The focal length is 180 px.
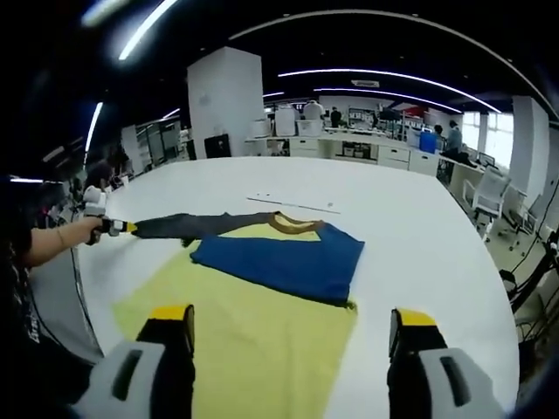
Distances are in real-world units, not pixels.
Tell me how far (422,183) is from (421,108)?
6.15 meters

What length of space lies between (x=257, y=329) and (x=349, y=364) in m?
0.12

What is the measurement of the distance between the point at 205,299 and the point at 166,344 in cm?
21.8

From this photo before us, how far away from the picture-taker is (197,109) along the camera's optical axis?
2.42 meters

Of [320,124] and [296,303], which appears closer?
[296,303]

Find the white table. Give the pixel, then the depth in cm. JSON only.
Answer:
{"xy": [410, 227], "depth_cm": 38.5}

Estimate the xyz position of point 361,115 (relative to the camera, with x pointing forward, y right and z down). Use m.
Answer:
(5.048, 2.408, -3.584)

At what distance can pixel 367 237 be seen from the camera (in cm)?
36.5

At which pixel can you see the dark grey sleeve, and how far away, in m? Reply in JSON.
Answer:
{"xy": [192, 225], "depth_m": 0.440}

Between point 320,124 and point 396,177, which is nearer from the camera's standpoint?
point 396,177

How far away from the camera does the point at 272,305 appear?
242mm

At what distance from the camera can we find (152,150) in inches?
173.67

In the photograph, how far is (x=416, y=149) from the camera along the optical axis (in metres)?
1.78

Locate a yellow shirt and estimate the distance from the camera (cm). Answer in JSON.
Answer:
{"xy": [262, 349], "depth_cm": 18.4}

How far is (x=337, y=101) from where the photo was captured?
518.4cm

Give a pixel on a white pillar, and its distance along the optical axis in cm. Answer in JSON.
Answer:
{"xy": [223, 105], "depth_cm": 236.2}

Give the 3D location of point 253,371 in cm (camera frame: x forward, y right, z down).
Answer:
(15.8, -4.0, 17.0)

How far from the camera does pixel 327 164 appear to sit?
2.949ft

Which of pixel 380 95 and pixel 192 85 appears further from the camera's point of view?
pixel 380 95

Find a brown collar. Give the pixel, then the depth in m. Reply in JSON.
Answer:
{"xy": [297, 225], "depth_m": 0.411}

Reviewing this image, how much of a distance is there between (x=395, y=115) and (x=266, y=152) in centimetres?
442.9

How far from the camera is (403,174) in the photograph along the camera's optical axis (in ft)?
2.51
